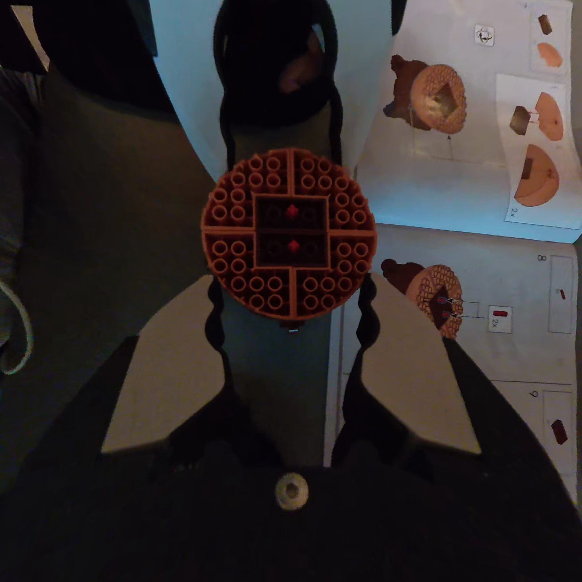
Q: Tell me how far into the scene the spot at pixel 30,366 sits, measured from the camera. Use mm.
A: 162 millimetres.
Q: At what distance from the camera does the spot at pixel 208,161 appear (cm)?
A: 13.1 centimetres.
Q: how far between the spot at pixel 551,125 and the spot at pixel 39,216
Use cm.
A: 35.7 centimetres.
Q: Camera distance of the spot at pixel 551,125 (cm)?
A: 21.1 centimetres.
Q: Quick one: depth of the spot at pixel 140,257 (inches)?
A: 6.9 inches.
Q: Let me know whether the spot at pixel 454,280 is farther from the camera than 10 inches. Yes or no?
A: No.
